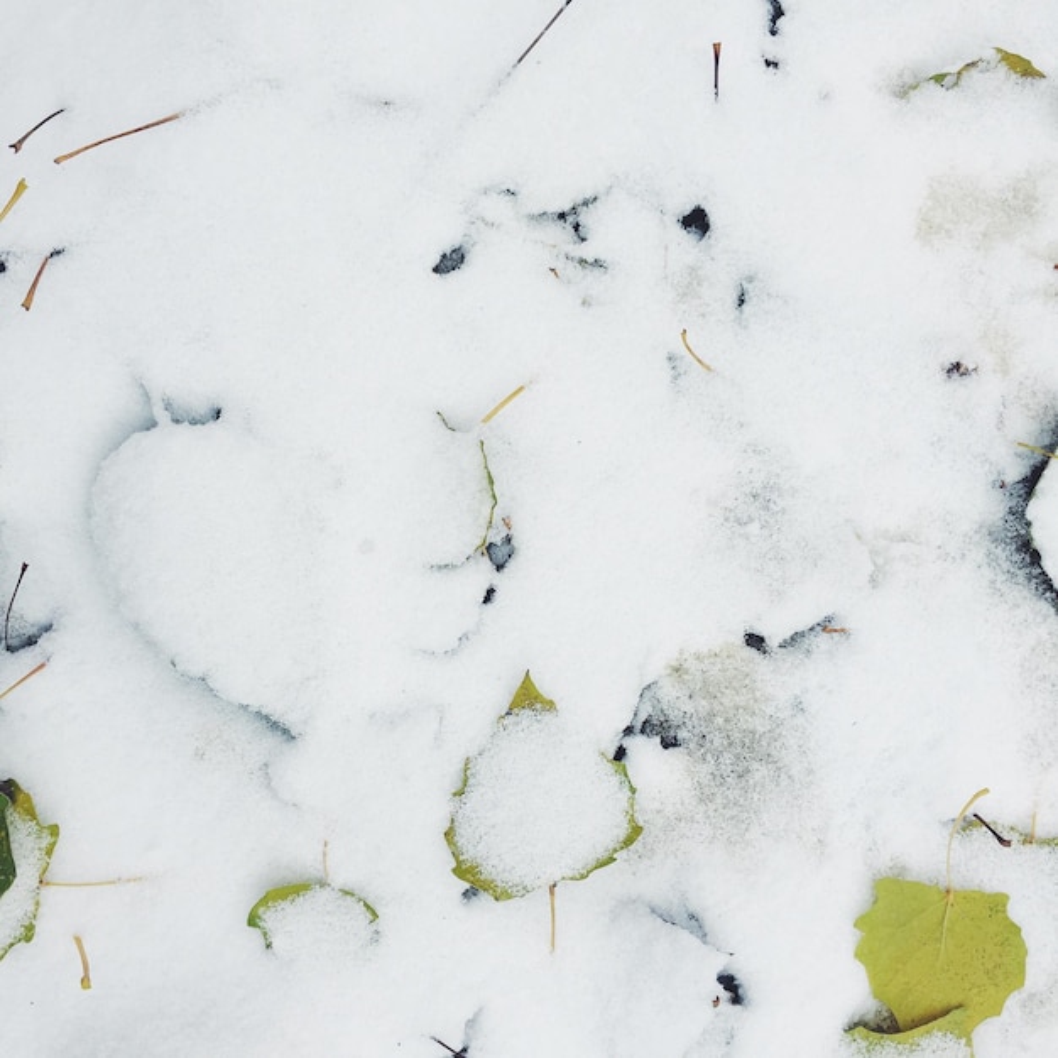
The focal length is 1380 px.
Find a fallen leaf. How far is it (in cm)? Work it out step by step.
Position in the image: (940, 955)
Opposite edges: (857, 920), (1019, 987)
Size in pixels = √((1019 − 857)² + (987 − 920)²) = 175 px
True size ≈ 5.8 cm
Depth = focal length × true size / size in pixels = 1380 × 5.8 / 175 = 45.7 cm
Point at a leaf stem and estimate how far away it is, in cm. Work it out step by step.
Position in the image: (954, 832)
Opposite edges: (948, 901), (982, 786)
Size in pixels = √((982 − 948)² + (901 − 786)²) = 120 px
True size ≈ 4.0 cm
Depth = focal length × true size / size in pixels = 1380 × 4.0 / 120 = 46.0 cm
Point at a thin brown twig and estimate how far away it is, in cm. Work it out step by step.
Position in the image: (119, 136)
Opposite edges: (56, 159), (183, 112)
Size in pixels = √((183 − 56)² + (159 − 112)²) = 135 px
True size ≈ 4.5 cm
Depth = focal length × true size / size in pixels = 1380 × 4.5 / 135 = 46.0 cm
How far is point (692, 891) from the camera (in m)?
0.466
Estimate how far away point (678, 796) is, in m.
0.466
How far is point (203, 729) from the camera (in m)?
0.462
